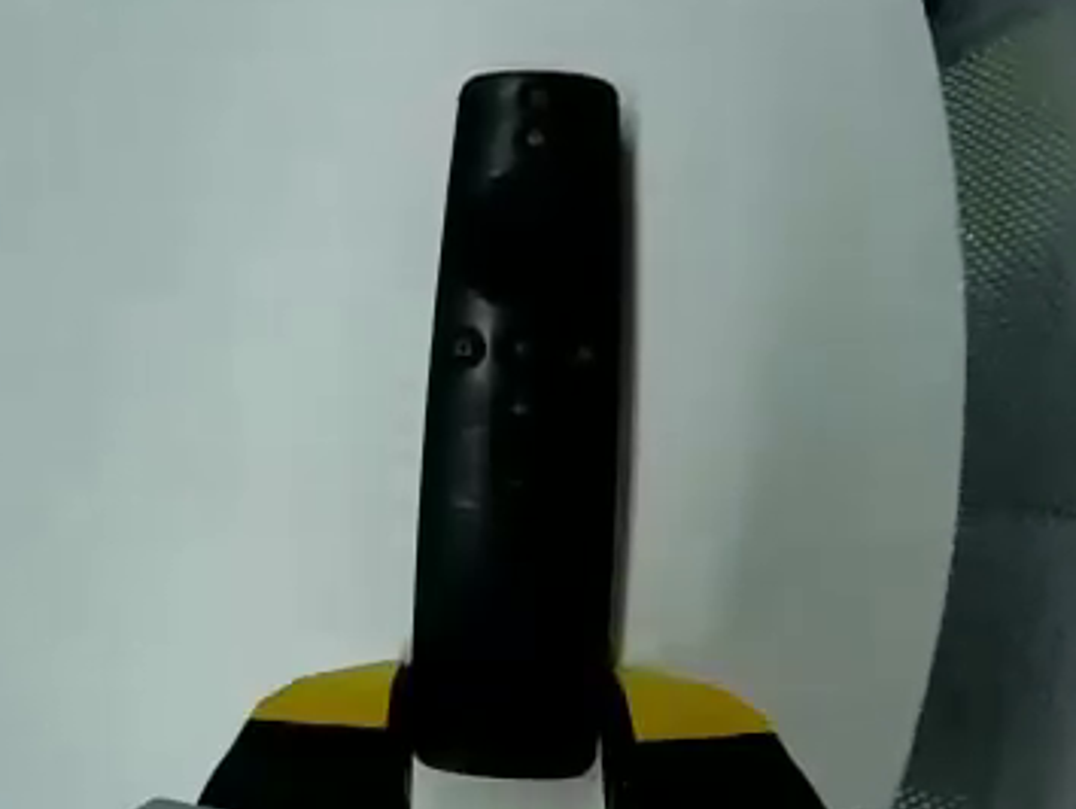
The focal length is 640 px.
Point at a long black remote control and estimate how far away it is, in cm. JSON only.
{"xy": [509, 676], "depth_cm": 11.0}
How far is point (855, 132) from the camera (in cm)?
14.6
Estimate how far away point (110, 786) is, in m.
0.117
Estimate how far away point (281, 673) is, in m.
0.125
